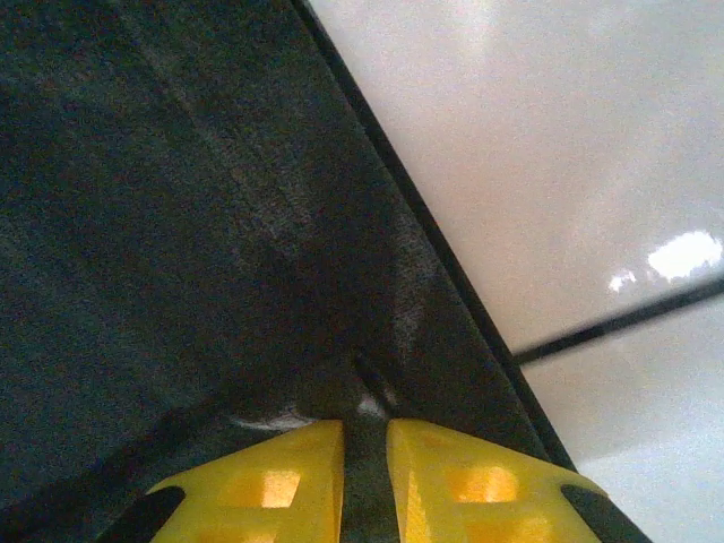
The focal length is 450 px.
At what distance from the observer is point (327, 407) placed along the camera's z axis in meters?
0.086

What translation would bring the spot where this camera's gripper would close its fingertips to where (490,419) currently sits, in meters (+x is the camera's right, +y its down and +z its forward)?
(0.022, -0.008, -0.010)

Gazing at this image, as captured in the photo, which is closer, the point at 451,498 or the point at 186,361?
the point at 451,498

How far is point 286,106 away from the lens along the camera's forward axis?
0.070 metres

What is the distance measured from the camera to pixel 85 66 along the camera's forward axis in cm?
7.2

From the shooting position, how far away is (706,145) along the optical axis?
6.1 centimetres

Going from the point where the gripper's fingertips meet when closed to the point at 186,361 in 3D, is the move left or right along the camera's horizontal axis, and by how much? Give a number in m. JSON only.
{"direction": "left", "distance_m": 0.036}

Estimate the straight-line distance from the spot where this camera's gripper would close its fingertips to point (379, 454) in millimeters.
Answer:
5

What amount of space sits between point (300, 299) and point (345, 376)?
0.055 feet

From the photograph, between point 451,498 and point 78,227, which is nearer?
point 451,498

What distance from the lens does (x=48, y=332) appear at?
0.089 metres

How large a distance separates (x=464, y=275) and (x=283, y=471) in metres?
0.043

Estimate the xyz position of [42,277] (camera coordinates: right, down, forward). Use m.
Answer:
(-0.062, 0.000, 0.085)

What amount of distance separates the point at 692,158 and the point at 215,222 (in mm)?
74

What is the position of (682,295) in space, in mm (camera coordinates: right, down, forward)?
(51, 3, 70)

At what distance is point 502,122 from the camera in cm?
6.5

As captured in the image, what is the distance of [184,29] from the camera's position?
0.223 feet

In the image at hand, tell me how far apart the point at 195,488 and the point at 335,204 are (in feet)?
0.156

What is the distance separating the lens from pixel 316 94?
6.8 cm

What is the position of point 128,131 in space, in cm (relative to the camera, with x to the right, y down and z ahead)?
(-3.9, -2.4, 7.4)

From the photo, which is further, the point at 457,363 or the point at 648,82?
the point at 457,363

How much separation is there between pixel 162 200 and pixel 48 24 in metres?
0.032

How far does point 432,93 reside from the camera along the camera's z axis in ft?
0.213
